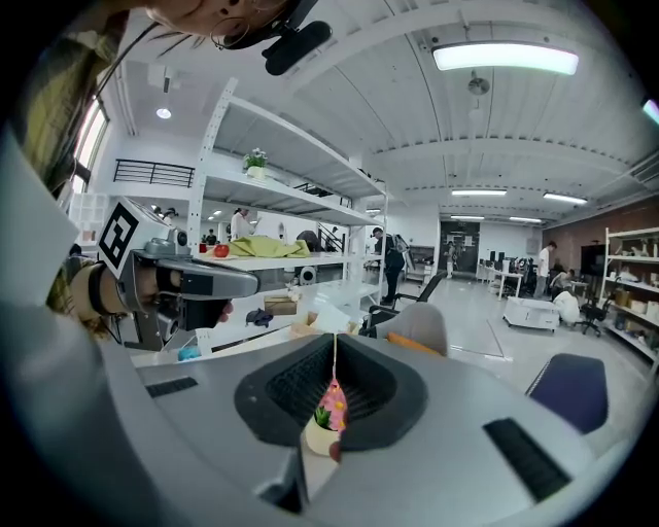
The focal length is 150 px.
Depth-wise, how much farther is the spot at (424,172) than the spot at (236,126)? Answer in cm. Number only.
227.8
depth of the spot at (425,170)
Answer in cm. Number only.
291.8
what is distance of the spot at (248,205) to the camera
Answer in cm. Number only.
124.6
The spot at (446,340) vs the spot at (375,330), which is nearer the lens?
spot at (446,340)
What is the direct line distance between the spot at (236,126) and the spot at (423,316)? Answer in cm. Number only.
175.9
